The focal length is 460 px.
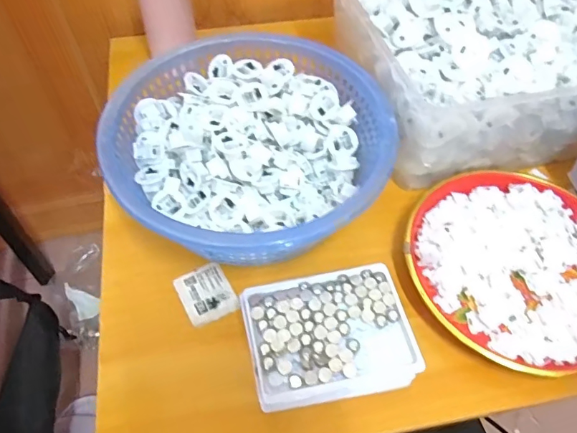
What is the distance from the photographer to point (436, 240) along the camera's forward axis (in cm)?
47.7

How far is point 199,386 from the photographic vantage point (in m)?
0.416

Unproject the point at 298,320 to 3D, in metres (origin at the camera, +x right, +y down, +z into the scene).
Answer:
(0.008, 0.086, 0.381)

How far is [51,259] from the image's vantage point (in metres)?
1.037

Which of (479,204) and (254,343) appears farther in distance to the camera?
(479,204)

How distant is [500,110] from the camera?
0.440m

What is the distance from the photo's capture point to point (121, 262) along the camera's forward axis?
0.462 meters

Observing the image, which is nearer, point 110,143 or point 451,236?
point 110,143

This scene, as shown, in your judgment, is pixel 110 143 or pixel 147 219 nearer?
pixel 147 219

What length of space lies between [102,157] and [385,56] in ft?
0.929

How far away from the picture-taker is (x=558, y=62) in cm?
45.5

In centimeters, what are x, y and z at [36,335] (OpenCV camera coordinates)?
(-35.7, 16.8, 64.7)

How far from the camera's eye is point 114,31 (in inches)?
27.49

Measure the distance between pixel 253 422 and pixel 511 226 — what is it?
12.79 inches

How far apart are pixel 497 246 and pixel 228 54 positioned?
13.95 inches

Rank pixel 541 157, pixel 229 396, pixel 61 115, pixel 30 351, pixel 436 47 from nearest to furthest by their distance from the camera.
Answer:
pixel 229 396, pixel 436 47, pixel 541 157, pixel 30 351, pixel 61 115

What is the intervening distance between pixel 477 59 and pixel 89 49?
0.569m

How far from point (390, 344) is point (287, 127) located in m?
0.249

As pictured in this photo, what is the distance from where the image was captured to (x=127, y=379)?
1.294 ft

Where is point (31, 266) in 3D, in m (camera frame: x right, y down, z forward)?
(-0.534, 0.104, 0.950)

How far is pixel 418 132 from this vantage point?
1.481 feet

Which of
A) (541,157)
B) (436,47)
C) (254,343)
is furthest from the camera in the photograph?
(541,157)

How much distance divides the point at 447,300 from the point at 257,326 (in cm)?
19.1
